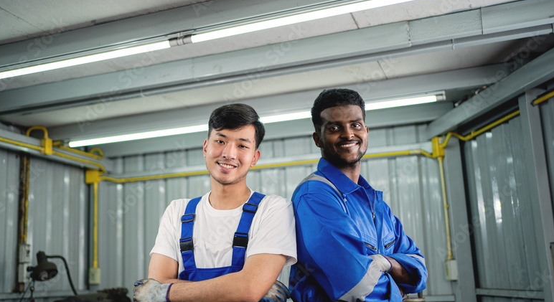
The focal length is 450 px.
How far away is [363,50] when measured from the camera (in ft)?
12.9

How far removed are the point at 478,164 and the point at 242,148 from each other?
4201 millimetres

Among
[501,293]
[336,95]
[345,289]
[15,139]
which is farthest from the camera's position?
[15,139]

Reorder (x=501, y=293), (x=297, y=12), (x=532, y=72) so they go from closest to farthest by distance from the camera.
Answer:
(x=297, y=12)
(x=532, y=72)
(x=501, y=293)

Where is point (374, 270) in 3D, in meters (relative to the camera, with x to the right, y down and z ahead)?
(0.44, 0.53, 1.97)

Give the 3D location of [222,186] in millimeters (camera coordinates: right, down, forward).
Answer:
(-249, 162, 2085)

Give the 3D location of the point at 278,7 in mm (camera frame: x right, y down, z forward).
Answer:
(12, -1045, 3338)

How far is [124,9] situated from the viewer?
12.3 ft

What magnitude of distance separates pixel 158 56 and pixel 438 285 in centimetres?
428

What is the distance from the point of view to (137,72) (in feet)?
15.3

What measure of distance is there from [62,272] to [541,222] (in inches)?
237

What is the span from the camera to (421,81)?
5066 millimetres

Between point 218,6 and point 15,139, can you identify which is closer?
point 218,6

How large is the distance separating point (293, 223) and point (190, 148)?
509 centimetres

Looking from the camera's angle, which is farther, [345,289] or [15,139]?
[15,139]

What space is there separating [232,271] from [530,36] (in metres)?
3.40

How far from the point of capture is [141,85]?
15.1ft

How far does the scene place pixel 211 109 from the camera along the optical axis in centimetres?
575

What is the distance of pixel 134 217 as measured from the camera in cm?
697

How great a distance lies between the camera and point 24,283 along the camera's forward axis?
18.7ft

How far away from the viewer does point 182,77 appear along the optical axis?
4.46m

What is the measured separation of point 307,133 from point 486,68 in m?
2.41
